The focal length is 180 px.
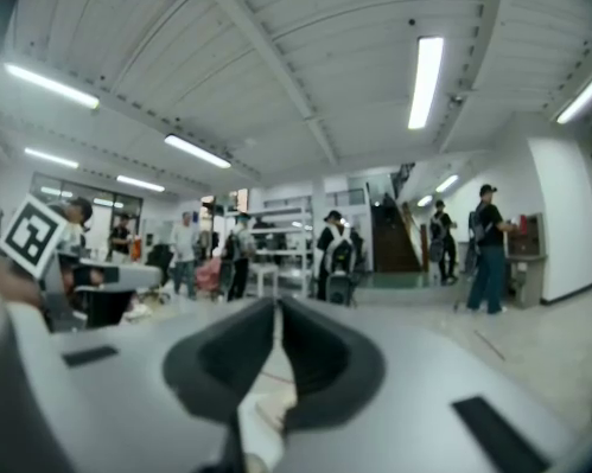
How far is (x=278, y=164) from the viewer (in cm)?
369.7

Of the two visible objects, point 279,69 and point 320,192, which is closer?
point 279,69

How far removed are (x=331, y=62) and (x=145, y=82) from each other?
2.109 m

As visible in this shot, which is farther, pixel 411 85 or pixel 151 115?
pixel 151 115

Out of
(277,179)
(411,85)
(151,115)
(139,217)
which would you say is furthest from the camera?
(139,217)

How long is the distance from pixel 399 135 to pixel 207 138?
332.3 centimetres

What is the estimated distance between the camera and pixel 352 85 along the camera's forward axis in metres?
1.580

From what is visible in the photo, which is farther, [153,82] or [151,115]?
[151,115]

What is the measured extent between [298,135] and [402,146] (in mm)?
2040

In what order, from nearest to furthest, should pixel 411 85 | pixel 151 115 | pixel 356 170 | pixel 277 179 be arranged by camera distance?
pixel 411 85, pixel 151 115, pixel 356 170, pixel 277 179

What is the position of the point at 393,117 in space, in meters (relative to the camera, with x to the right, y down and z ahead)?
(1.484, -1.688, 2.112)

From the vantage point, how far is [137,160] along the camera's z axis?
2.838 meters

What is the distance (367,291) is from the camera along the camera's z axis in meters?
3.213

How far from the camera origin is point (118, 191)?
3857 mm

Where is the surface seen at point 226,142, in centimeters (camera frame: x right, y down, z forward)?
(-123.0, -164.3, 269.8)

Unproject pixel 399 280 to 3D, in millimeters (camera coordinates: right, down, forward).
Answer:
(2243, 995, 3648)

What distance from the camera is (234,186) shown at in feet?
14.882

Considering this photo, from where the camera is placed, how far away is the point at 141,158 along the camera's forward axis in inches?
109.43

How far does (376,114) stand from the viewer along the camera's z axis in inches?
81.24

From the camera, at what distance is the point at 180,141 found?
1.951m

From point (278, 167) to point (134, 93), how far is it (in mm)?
3101

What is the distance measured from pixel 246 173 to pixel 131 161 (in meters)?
2.776

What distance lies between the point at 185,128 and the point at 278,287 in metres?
3.541
